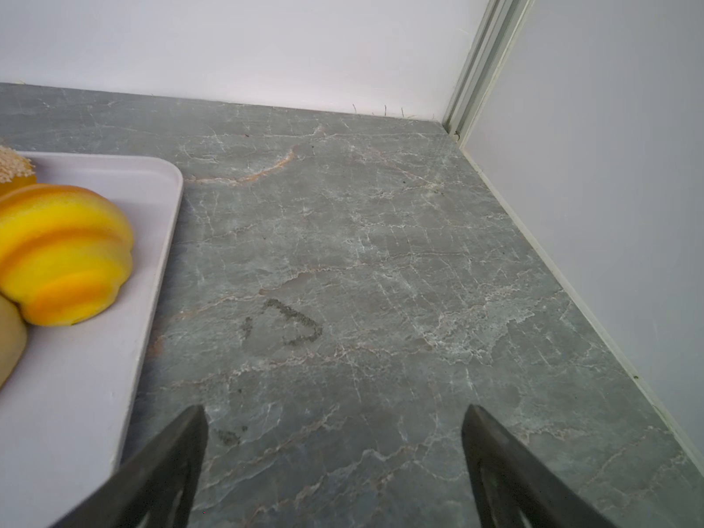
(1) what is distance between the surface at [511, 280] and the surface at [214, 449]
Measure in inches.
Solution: About 9.4 in.
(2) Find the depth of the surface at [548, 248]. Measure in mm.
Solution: 293 mm.
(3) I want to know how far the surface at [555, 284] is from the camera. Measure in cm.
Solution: Looks like 26.4 cm.
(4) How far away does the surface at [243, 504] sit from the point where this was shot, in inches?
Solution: Roughly 5.2 in.
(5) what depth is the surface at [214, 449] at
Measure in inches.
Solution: Maybe 5.5 in.
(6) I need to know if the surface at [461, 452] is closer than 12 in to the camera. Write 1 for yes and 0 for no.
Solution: 1
